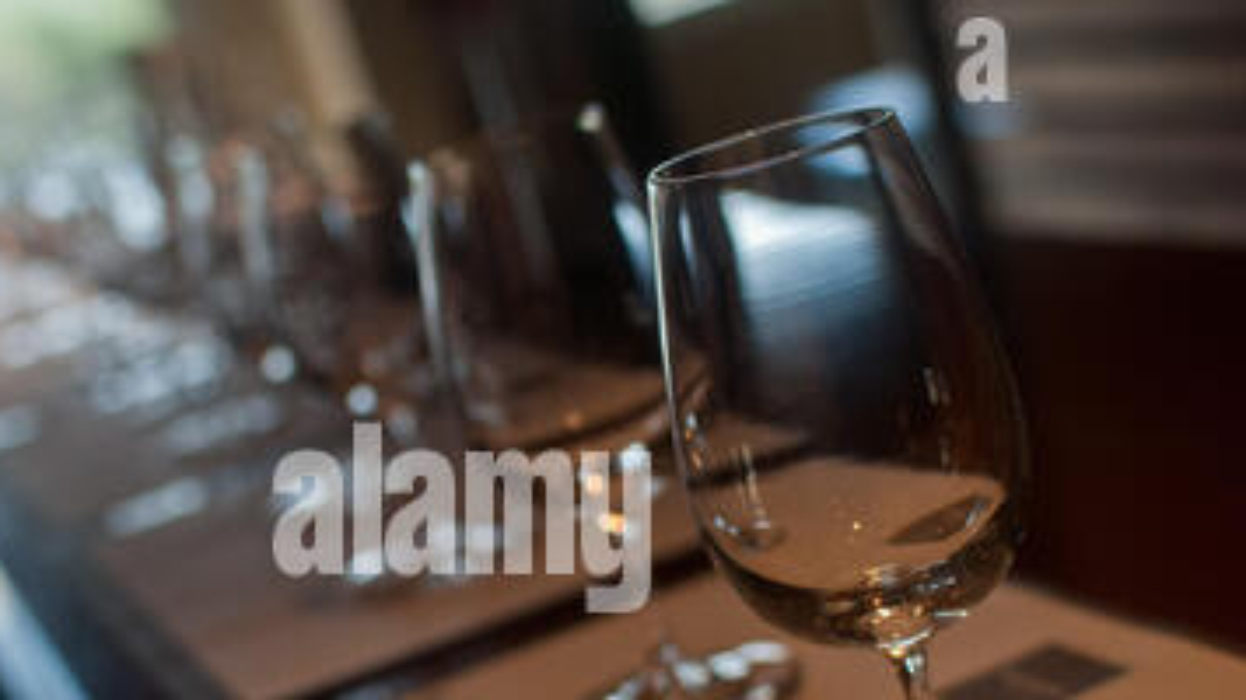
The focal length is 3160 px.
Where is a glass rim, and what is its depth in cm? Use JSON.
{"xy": [778, 155], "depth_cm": 61.5}
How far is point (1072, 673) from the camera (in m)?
0.770
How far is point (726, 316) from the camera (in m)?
0.623
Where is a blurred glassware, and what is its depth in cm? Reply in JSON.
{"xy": [572, 386], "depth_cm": 78.0}
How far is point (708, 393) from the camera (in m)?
0.630
